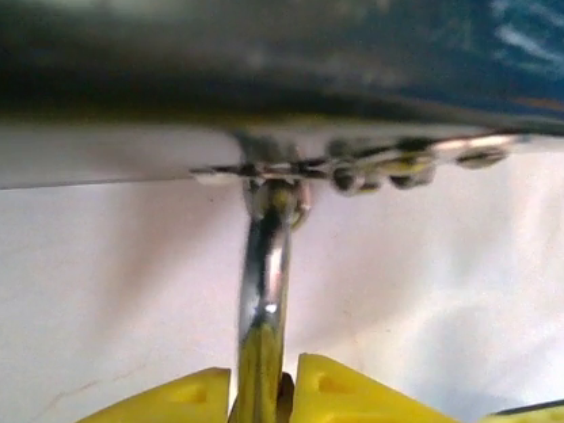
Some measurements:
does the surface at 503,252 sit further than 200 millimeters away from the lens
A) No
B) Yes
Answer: B
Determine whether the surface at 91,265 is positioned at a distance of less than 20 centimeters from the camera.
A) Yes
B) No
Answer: A
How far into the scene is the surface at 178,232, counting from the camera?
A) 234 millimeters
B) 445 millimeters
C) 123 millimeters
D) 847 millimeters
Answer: C
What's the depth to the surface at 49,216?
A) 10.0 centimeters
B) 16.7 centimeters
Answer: A
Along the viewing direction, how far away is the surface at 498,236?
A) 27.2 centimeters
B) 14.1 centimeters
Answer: A
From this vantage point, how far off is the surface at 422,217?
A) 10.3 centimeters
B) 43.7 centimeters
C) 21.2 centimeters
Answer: C
